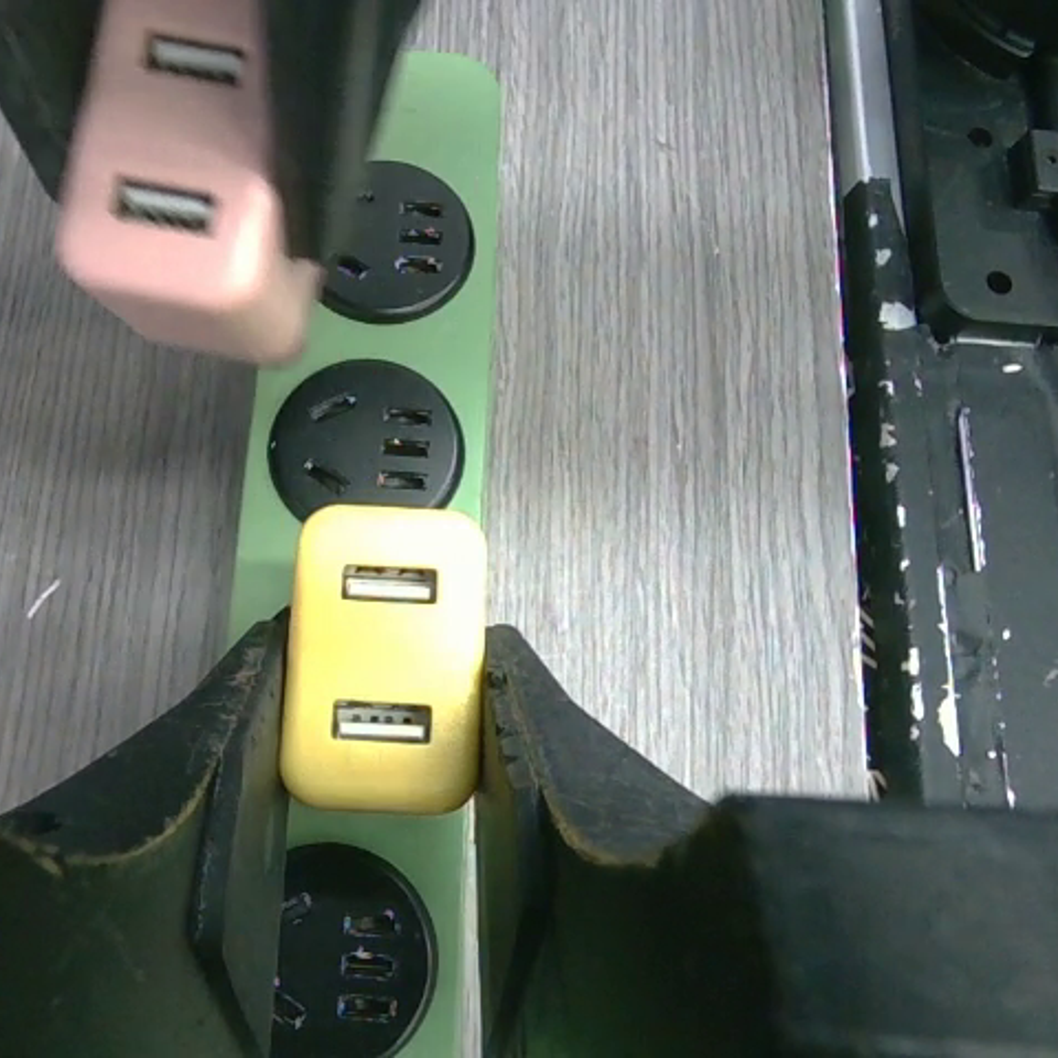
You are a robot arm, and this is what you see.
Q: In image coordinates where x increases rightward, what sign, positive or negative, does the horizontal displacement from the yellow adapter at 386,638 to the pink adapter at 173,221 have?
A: negative
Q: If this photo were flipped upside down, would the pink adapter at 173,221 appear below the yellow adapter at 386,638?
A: yes
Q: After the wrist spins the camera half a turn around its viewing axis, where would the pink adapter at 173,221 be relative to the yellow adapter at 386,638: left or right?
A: right
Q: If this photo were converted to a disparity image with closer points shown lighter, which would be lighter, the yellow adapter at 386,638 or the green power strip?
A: the yellow adapter
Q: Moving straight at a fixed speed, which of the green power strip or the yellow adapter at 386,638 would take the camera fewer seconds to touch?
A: the yellow adapter
